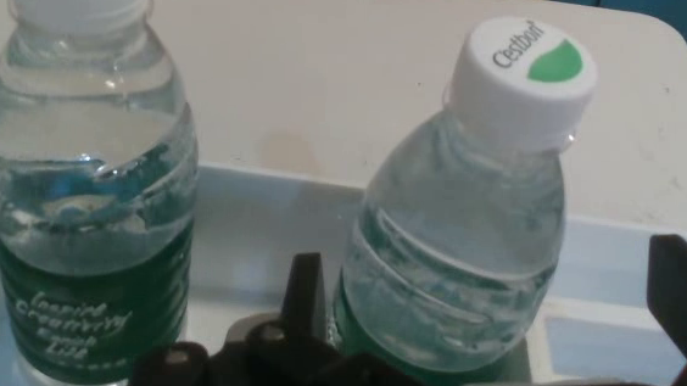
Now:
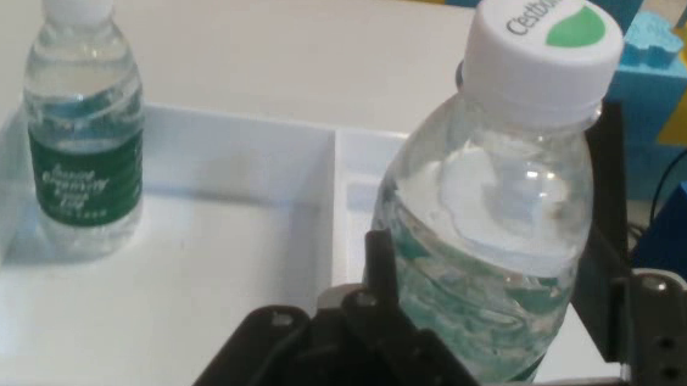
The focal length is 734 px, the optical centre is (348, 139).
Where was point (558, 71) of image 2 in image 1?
moved
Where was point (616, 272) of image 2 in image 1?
on the gripper
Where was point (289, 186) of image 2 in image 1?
hidden
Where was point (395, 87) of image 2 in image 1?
hidden
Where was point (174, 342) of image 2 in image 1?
out of view
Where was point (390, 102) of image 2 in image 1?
hidden
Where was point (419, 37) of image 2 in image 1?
hidden
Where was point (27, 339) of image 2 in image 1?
out of view
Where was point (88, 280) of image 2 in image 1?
out of view
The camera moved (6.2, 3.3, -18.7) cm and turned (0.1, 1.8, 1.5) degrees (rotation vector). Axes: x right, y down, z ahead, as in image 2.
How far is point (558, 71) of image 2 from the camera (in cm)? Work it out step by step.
In image 1: it moved, so can't triangulate
Depth ≈ 15.0 cm
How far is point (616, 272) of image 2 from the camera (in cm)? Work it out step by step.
In image 1: it moves with the camera, so can't triangulate
Depth ≈ 15.5 cm
